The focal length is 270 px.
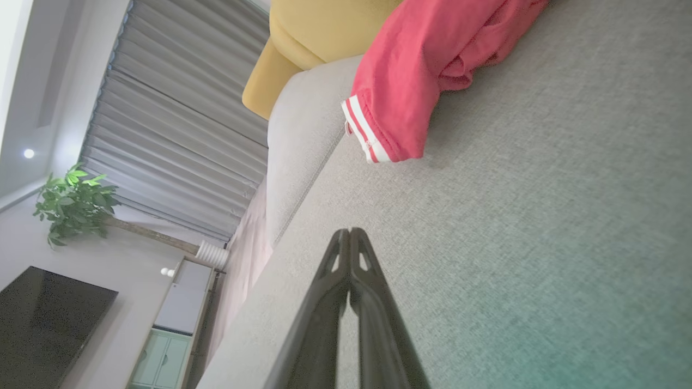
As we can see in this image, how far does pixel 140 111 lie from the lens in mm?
3171

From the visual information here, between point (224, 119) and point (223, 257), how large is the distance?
1.729m

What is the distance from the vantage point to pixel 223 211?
382.9 cm

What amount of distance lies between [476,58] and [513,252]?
12.3 centimetres

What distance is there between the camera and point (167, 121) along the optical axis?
327.5 centimetres

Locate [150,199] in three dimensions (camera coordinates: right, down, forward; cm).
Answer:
(-259.1, 6.8, 352.0)

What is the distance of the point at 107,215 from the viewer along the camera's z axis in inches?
112.64

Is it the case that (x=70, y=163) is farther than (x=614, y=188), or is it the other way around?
(x=70, y=163)

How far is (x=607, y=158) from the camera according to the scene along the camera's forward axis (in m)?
0.113

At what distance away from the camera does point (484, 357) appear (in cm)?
11.6

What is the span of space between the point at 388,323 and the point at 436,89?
160 millimetres

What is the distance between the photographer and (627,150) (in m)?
0.108

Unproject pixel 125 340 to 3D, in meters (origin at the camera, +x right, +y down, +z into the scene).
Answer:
(-1.850, 1.217, 2.100)

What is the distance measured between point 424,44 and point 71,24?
3.969 m

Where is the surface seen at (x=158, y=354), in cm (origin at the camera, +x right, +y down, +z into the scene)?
(-139.6, 118.8, 187.1)

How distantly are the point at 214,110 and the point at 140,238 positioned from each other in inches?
68.91

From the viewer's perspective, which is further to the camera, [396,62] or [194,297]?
[194,297]

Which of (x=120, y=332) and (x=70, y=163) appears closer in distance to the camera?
(x=120, y=332)

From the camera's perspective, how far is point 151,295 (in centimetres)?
257.3

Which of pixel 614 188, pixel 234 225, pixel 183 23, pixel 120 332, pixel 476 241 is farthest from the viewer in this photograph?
pixel 234 225

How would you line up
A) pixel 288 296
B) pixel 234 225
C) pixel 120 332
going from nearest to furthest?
pixel 288 296
pixel 120 332
pixel 234 225

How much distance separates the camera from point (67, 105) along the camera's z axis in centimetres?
289.0

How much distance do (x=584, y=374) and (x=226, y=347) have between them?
1.530 feet
